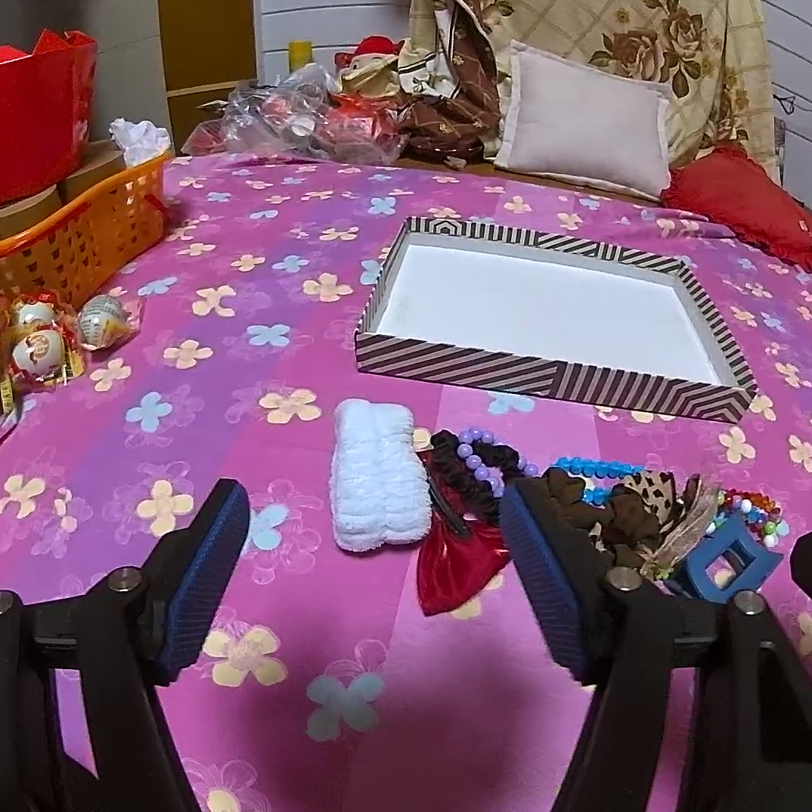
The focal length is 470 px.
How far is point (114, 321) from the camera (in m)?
0.366
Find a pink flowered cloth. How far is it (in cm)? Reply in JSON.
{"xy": [339, 713], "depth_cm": 17.0}
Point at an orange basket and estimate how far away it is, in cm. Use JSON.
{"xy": [70, 252], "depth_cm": 40.1}
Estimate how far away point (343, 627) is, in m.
0.206
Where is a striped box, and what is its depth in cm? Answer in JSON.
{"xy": [381, 354], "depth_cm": 33.8}
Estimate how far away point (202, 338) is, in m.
0.390
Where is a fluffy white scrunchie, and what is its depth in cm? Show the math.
Location: (376, 485)
Endpoints: (330, 475), (426, 475)
Apparent span = 426 - 330 = 96 px
Actual span: about 4.9 cm
Depth = focal length * actual span / apparent span = 470 * 4.9 / 96 = 24.0 cm
